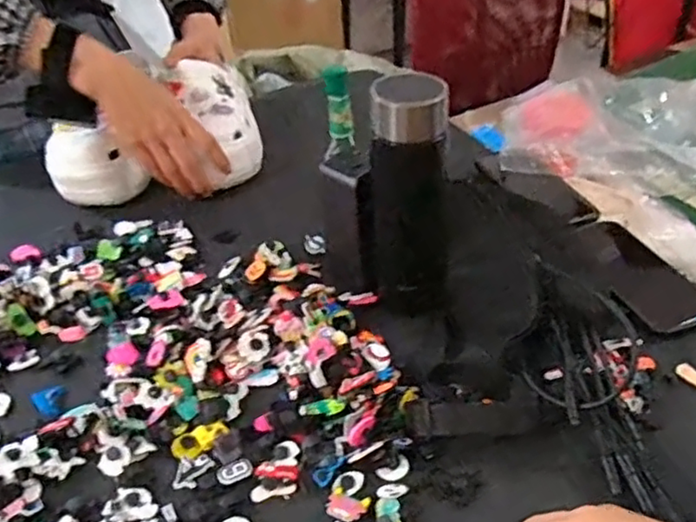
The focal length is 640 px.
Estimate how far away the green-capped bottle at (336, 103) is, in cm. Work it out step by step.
Endpoints: (334, 65), (343, 147)
Real size ≈ 7.7 cm
Size in pixels = √((343 − 334)² + (147 − 65)²) = 82 px
Depth = focal length × real size / size in pixels = 640 × 7.7 / 82 = 60.1 cm
